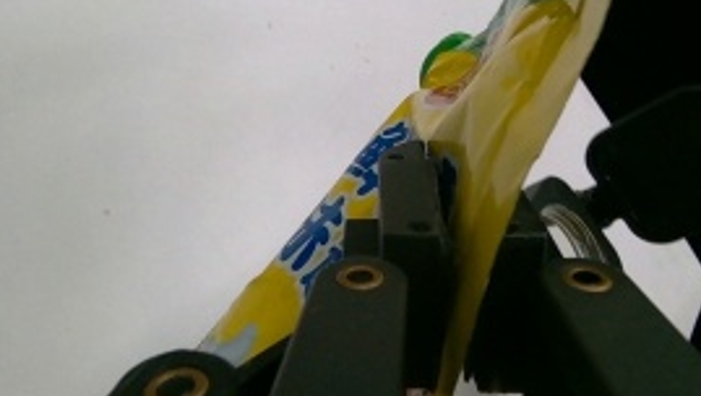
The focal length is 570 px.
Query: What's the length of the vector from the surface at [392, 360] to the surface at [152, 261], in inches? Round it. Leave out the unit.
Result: 8
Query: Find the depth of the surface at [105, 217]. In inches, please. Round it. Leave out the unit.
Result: 9
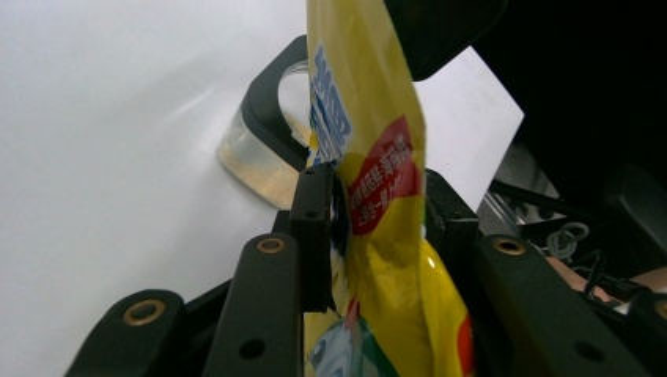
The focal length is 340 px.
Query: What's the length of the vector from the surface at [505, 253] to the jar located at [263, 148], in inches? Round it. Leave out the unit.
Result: 6
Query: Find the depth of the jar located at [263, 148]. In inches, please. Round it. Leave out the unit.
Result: 7
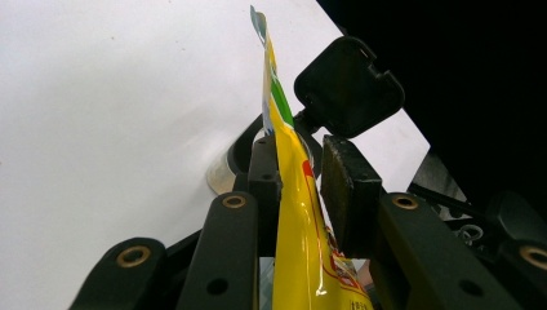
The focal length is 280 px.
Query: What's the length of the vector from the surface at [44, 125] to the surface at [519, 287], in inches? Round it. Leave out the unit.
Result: 12
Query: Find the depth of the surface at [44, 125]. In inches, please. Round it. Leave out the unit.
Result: 9
